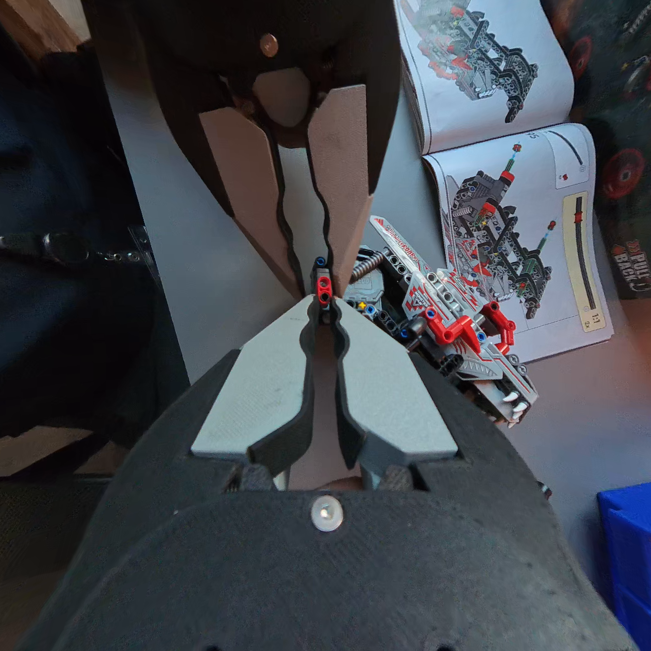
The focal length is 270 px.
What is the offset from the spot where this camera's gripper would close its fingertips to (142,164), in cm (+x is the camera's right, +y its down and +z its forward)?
(-14.5, -11.4, 6.4)

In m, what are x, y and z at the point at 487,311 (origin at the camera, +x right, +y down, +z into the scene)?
(0.107, -0.009, 0.181)

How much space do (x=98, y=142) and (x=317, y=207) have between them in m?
0.275

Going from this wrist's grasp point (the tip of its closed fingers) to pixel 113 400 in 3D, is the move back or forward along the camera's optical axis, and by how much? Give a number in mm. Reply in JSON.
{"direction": "forward", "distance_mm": 145}

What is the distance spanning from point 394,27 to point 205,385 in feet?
0.450

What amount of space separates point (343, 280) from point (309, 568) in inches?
5.12

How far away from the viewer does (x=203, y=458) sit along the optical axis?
0.207ft

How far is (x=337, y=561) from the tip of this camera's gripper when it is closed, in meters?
0.121

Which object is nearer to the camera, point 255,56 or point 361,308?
point 255,56

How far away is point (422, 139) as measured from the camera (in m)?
0.222

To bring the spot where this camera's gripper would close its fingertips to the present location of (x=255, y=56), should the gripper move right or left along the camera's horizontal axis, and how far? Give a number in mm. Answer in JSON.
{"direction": "left", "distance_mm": 24}

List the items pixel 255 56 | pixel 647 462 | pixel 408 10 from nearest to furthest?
1. pixel 255 56
2. pixel 408 10
3. pixel 647 462

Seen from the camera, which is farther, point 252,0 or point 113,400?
point 113,400

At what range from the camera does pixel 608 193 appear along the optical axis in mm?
222

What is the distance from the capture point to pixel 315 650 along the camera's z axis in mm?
36

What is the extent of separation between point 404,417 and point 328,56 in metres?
0.133

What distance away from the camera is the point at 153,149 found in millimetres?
218

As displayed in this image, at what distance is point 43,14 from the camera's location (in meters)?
0.697

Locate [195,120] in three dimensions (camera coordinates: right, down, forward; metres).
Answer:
(-0.052, -0.082, 0.109)

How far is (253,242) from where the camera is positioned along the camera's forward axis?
14.0 centimetres

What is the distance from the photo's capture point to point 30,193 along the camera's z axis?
20.1cm

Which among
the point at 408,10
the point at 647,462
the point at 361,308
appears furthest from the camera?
the point at 647,462

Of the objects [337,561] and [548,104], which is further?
[548,104]

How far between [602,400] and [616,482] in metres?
0.075

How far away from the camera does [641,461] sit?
0.243 m

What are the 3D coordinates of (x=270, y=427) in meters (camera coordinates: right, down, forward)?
(-0.014, 0.026, 0.069)

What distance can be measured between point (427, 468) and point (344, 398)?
2.6cm
